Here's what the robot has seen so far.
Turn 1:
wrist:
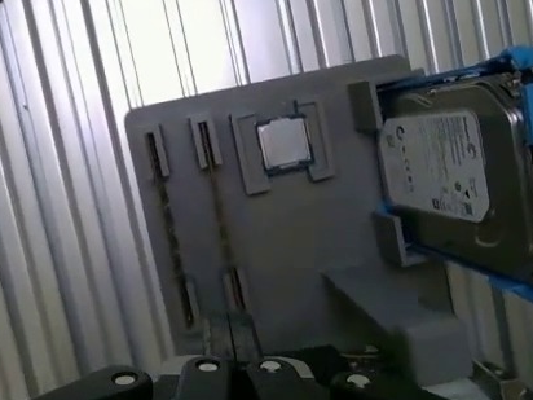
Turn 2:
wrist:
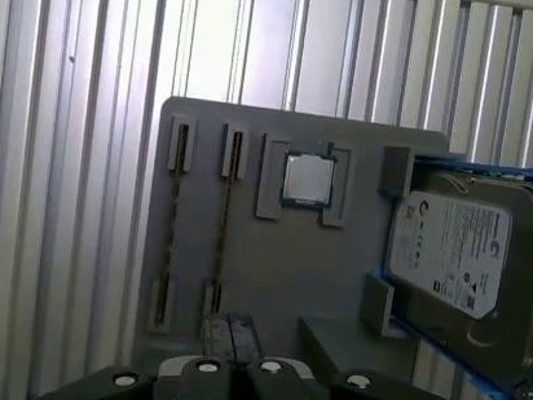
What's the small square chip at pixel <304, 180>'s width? About 3.2 centimeters
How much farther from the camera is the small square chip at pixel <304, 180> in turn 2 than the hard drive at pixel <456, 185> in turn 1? 7.4 centimeters
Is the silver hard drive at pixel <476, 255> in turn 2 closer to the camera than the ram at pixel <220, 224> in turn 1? Yes
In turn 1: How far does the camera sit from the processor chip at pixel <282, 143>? About 34.9 centimeters
